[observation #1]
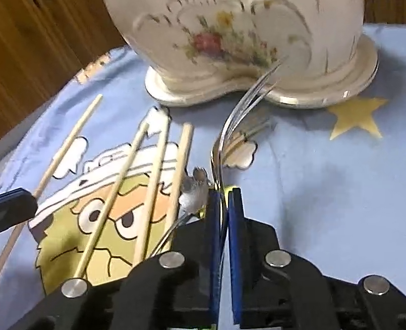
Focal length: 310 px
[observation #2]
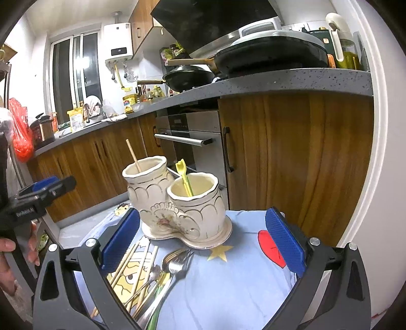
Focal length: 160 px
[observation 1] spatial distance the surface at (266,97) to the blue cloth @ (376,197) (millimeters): 94
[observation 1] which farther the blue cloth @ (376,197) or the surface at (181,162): surface at (181,162)
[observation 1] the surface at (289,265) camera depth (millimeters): 80
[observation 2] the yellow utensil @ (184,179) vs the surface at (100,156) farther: surface at (100,156)
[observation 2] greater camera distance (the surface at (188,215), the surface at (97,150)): surface at (97,150)
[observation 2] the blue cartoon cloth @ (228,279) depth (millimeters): 188
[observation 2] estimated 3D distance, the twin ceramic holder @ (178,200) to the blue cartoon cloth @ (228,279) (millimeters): 145
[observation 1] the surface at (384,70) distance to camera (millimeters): 194
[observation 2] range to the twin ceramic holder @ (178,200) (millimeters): 213
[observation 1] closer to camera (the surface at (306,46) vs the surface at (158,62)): surface at (306,46)
